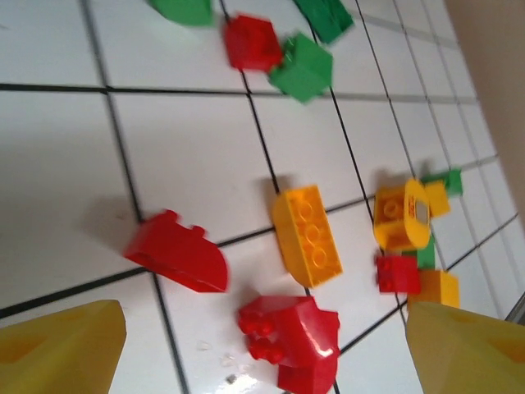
> If the image is turned a quarter turn counterclockwise, does the orange lego seen at (436, 190) end up higher or lower than the yellow lego seen at (305, 238)?
higher
> Which direction, left or right, do you sweep the orange lego seen at (436, 190) to get it closer to the gripper, as the camera sees it?
left
